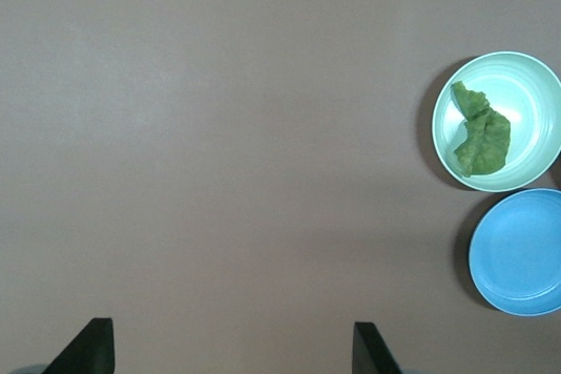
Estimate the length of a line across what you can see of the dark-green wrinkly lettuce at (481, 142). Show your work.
True size ≈ 11.7 cm
Edge pixels: (480, 93), (483, 174)
Size in the image = √((483 - 480)² + (174 - 93)²) = 81 px
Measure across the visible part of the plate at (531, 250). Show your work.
True size ≈ 19.5 cm
Edge pixels: (530, 189), (530, 315)
Size in the image = 315 - 189 = 126 px
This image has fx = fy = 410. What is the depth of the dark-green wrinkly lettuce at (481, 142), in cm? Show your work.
Depth = focal length × true size / size in the image = 410 × 11.7 / 81 = 59.2 cm
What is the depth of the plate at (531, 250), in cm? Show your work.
Depth = focal length × true size / size in the image = 410 × 19.5 / 126 = 63.5 cm
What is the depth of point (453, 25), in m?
0.58
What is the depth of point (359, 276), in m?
0.63
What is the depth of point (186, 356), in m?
0.64
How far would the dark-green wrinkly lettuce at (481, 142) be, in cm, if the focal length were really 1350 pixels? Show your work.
Depth = focal length × true size / size in the image = 1350 × 11.7 / 81 = 195.0 cm
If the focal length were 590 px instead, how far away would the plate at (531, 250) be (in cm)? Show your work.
Depth = focal length × true size / size in the image = 590 × 19.5 / 126 = 91.3 cm
